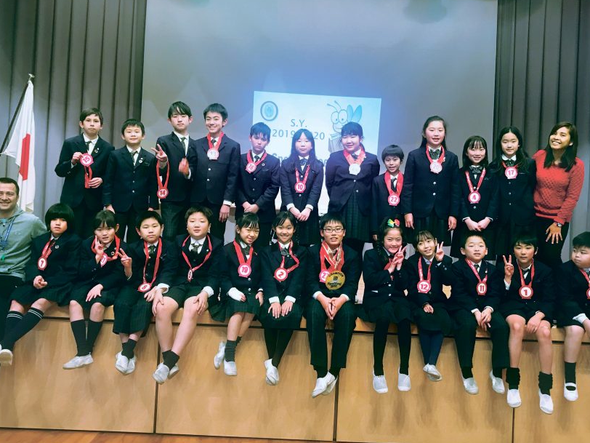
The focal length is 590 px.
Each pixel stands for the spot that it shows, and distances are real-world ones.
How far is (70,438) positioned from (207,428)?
73cm

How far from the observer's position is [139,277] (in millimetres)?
3582

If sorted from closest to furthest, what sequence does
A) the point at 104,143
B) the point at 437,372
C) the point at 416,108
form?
the point at 437,372 < the point at 104,143 < the point at 416,108

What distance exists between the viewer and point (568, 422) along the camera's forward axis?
3356mm

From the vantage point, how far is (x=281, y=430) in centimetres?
335

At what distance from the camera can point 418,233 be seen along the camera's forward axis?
3.60 metres

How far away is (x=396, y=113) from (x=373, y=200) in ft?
10.7

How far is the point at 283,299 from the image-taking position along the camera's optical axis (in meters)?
3.48

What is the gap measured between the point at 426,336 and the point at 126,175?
2.24 metres

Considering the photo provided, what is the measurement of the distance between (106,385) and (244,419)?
802mm

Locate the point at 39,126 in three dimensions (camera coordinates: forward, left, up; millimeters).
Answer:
(7193, 3097, 1147)

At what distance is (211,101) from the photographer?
7.03 metres

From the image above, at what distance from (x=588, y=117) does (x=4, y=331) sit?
22.9 ft

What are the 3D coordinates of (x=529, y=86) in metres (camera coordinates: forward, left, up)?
(7.41, -2.98, 1.71)

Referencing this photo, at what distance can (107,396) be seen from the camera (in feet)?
11.0

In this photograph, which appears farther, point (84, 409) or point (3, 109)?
point (3, 109)

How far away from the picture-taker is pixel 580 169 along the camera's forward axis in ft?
12.5

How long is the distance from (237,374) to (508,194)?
82.3 inches

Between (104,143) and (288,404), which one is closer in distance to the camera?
(288,404)

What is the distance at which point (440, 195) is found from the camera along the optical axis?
395 centimetres

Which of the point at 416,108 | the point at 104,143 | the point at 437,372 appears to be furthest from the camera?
the point at 416,108

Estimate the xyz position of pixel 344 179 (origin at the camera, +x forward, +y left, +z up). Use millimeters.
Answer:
(4091, -347, 294)

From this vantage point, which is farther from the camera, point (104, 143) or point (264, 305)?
point (104, 143)
